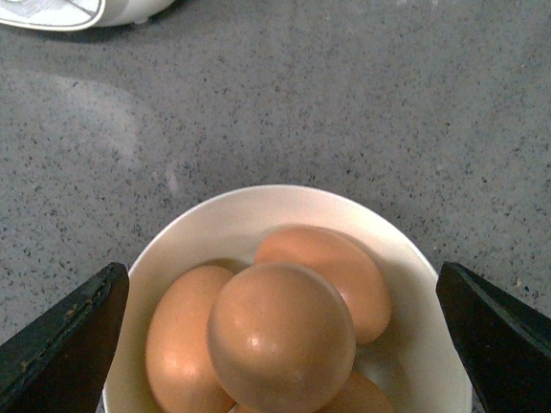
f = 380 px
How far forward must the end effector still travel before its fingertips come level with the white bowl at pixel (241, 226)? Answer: I'd say 5.3 cm.
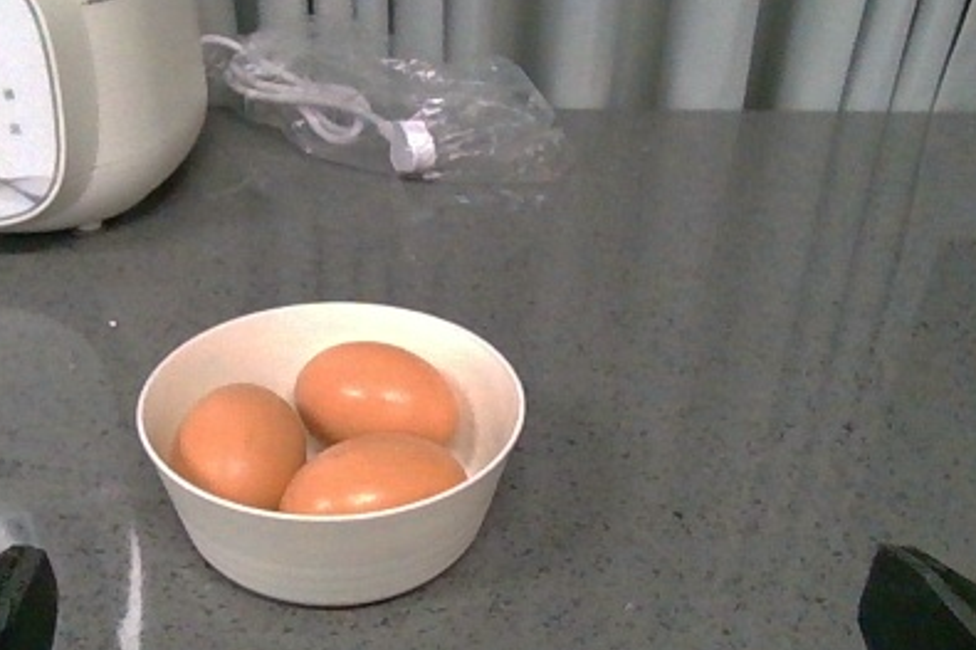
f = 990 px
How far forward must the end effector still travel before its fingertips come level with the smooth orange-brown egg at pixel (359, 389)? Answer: I'd say 20.1 cm.
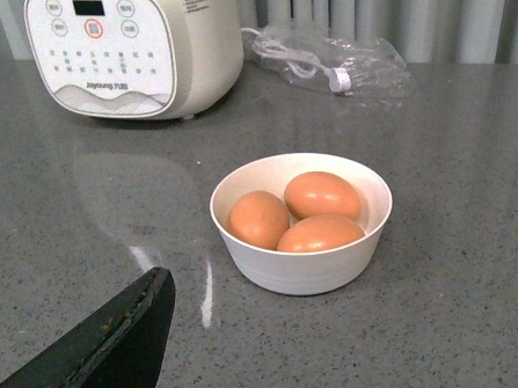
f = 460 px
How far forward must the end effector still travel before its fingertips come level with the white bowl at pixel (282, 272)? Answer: I'd say 13.1 cm.
